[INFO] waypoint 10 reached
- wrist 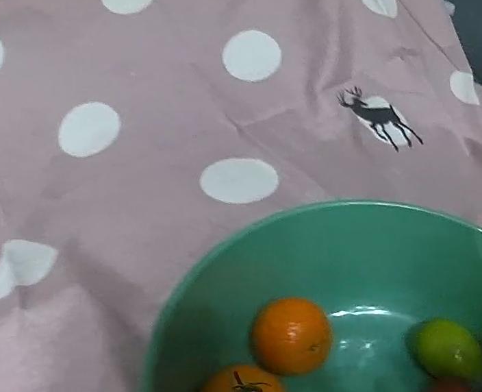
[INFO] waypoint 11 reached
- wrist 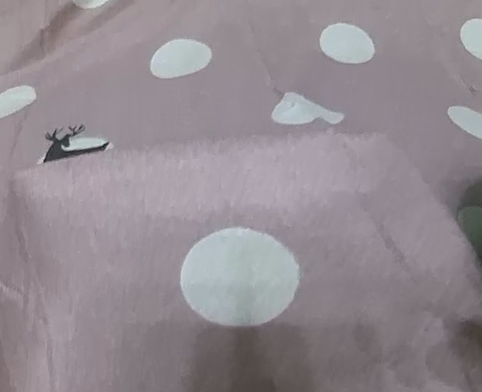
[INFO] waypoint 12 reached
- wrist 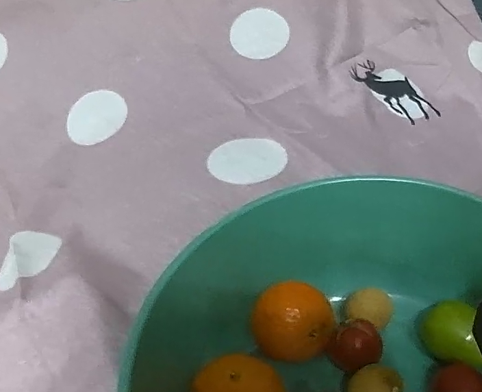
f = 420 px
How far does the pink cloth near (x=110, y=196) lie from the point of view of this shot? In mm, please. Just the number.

357

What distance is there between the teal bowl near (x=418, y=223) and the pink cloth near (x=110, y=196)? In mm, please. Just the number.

254

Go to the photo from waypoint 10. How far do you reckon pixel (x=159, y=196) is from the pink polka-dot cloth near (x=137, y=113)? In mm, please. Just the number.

136

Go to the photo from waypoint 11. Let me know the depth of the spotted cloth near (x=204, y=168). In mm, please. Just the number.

284

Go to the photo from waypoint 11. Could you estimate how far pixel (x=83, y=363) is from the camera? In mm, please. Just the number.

193

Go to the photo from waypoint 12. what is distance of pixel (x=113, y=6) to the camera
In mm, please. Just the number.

470

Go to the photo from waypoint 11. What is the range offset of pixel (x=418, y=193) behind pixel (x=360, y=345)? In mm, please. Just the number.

62

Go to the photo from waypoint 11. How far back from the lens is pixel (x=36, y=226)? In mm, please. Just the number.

250

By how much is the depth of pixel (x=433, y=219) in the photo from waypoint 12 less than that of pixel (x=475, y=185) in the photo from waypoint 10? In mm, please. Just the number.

191

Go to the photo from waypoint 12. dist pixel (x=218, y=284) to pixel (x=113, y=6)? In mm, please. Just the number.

418

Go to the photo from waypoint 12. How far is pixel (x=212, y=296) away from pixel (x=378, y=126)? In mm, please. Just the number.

277

